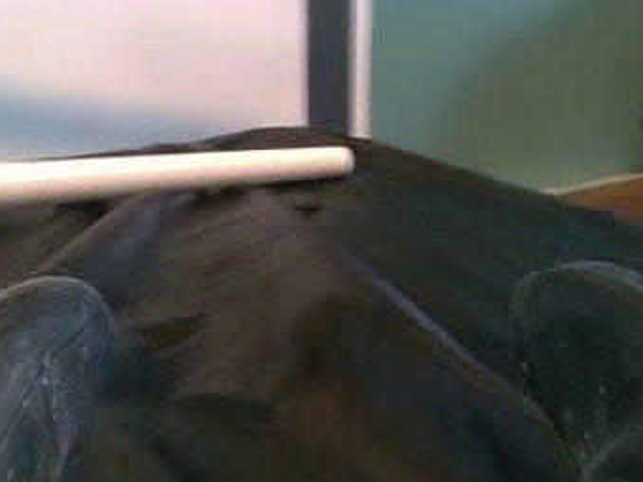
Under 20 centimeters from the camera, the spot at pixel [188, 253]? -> No
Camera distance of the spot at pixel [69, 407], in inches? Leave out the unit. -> 3
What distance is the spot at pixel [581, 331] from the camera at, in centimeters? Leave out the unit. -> 9
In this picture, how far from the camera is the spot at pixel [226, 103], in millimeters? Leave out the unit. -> 852
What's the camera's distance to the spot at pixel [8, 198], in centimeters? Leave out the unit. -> 53
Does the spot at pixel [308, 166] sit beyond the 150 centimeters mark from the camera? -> No
